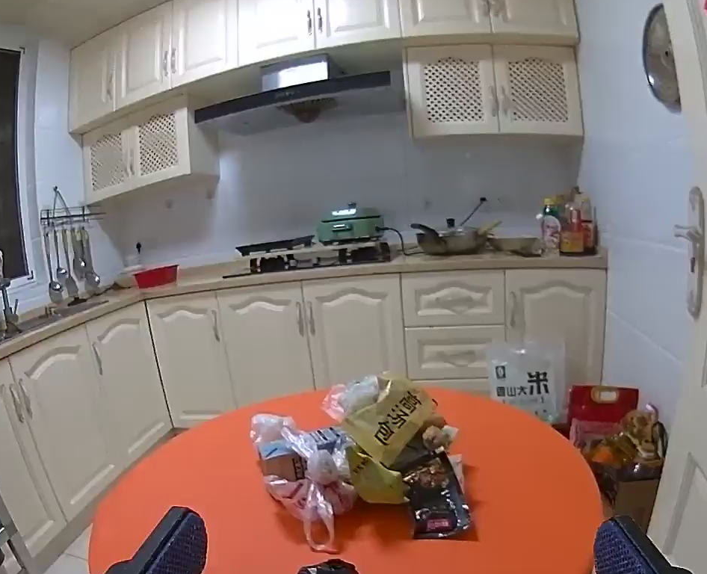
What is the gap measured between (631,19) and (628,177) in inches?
21.97

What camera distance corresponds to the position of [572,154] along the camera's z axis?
213.9 centimetres

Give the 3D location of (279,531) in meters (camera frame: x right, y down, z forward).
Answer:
(-0.080, 0.245, 0.439)

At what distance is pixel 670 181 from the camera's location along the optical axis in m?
1.093

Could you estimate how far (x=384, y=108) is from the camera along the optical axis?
238.6 cm

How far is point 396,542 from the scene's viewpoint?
402mm

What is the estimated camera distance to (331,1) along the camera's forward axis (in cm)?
200.6

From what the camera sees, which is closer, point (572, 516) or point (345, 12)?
point (572, 516)

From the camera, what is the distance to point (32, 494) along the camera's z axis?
1359 mm

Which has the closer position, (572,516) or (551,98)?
(572,516)

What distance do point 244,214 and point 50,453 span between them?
1657mm

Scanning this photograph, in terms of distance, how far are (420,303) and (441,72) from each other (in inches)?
41.88

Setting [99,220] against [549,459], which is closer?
[549,459]

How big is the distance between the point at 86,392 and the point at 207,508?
63.48 inches

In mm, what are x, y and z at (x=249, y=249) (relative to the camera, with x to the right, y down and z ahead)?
(-500, -191, 2265)

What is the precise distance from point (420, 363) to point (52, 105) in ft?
8.606

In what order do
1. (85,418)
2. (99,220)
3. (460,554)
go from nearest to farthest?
(460,554) → (85,418) → (99,220)

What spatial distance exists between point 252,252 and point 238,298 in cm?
25.2

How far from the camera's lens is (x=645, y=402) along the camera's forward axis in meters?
1.295

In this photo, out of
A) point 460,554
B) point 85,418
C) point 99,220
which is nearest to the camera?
point 460,554

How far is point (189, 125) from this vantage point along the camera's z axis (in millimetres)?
2412

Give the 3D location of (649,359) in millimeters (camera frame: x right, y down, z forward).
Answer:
(931, 193, 1290)

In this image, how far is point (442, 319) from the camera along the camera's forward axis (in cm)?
194.1
